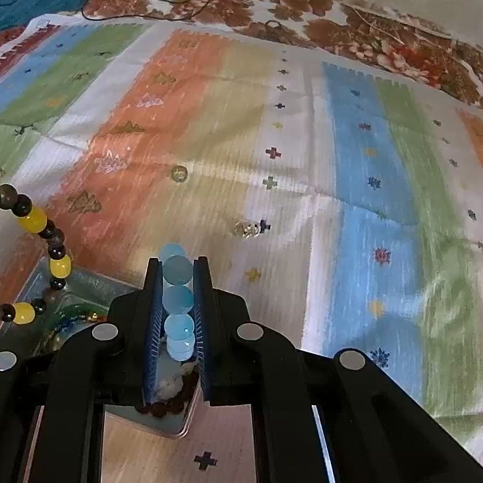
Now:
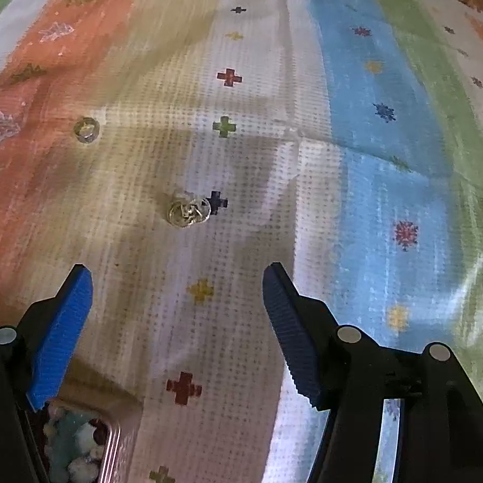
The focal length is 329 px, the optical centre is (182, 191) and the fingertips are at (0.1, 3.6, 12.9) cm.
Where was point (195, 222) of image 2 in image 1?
[250, 236]
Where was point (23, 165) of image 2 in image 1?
[130, 190]
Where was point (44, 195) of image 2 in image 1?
[148, 211]
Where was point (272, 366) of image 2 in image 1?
[296, 322]
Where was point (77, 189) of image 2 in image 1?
[172, 210]
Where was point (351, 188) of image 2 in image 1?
[346, 225]
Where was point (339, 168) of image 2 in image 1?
[339, 213]
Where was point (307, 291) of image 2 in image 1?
[316, 281]
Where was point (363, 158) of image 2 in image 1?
[355, 208]
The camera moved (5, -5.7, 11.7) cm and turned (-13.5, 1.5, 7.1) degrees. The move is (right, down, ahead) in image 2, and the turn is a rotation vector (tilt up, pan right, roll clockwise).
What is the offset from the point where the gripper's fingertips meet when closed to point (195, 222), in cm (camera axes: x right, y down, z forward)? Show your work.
Match in image 1: (250, 236)
Lens distortion: small
Without the rotation = (250, 236) rotated by (13.5, -1.5, -7.1) degrees = (241, 150)
Shift in y = 150 - 222 = -72 px
Pixels from centre = 150 - 191 = -41 px
Depth = (focal length × move down - pixels from centre × move ahead) / shift = (329 × (-5.7) - (-41) × 11.7) / (-72) = (-1875.3 - (-479.7)) / (-72) = -1395.6 / (-72) = 19.4 cm
Right of the camera = (x - centre x) × depth / focal length = (195 - 182) × 19.4 / 329 = 0.8 cm
Down from the camera = (y - centre y) × depth / focal length = (222 - 191) × 19.4 / 329 = 1.8 cm
From the fingertips = (right, down, depth) - fingertips = (0.8, 1.8, 19.4) - (0.1, 3.6, 12.9) = (0.7, -1.8, 6.5) cm
Between the fingers? no
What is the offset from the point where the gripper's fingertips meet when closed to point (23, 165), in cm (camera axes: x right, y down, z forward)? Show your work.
Match in image 1: (130, 190)
Lens distortion: too large to triangulate
Estimated depth ≈ 22.4 cm
Right of the camera ≈ -11.9 cm
Down from the camera ≈ -1.9 cm
From the fingertips = (right, down, depth) - fingertips = (-11.9, -1.9, 22.4) - (0.1, 3.6, 12.9) = (-12.0, -5.5, 9.5) cm
Between the fingers? no
